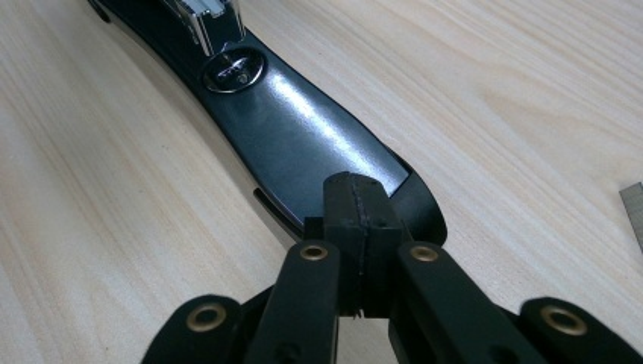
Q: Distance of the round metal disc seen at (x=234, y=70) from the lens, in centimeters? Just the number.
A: 13.8
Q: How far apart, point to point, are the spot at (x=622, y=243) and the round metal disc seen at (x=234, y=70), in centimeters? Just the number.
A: 16.9
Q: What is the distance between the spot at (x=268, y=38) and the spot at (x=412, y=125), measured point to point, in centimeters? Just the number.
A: 8.5
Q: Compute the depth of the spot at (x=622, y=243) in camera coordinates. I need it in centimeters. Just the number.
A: 12.7
